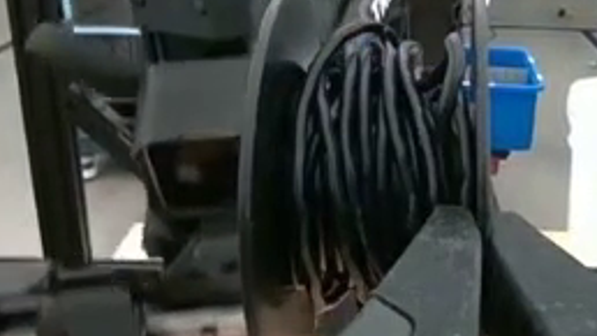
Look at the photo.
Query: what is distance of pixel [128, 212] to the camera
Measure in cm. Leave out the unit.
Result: 260.8
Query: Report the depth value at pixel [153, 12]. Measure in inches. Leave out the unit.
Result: 10.3
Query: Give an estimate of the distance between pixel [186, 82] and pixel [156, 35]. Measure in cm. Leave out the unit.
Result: 2.8
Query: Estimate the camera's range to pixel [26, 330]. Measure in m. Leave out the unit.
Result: 0.243
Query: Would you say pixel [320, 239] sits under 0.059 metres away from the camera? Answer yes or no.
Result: No
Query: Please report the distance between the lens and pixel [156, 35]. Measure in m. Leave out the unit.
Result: 0.260
